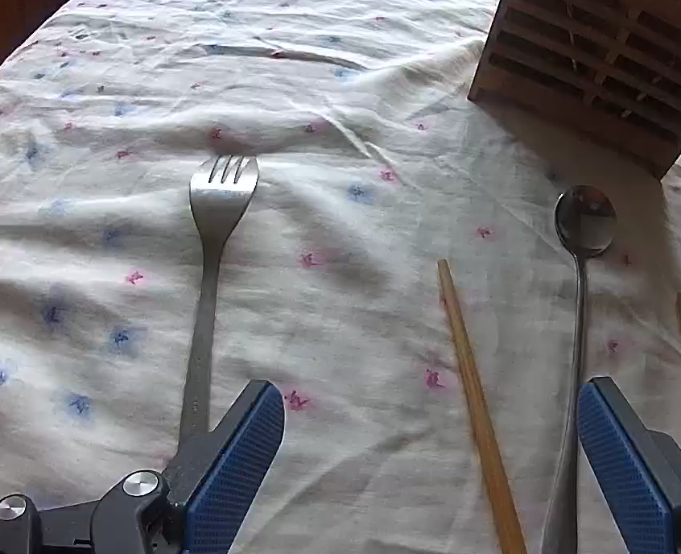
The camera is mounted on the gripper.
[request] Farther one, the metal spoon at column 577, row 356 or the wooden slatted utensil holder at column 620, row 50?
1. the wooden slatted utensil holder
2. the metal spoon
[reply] 1. the wooden slatted utensil holder
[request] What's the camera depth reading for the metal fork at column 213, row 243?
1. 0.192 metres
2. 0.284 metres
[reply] 1. 0.192 metres
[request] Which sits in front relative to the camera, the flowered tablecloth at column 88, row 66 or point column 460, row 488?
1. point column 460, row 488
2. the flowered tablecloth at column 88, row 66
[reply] 1. point column 460, row 488
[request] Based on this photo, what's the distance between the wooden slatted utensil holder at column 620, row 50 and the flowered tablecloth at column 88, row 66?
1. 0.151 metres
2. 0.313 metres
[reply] 2. 0.313 metres
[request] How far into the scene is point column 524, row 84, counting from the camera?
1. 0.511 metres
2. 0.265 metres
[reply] 2. 0.265 metres
